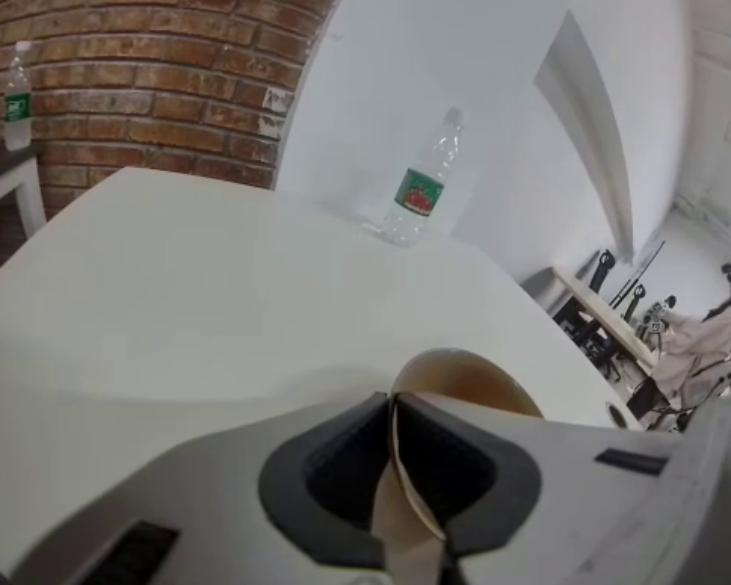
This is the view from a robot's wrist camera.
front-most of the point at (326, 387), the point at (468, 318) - The point at (326, 387).
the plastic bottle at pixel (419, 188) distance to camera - 309mm.
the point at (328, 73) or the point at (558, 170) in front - The point at (328, 73).
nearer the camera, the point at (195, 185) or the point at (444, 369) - The point at (444, 369).
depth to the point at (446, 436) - 73mm.
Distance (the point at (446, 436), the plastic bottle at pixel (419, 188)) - 317mm.
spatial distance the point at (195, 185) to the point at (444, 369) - 385mm.
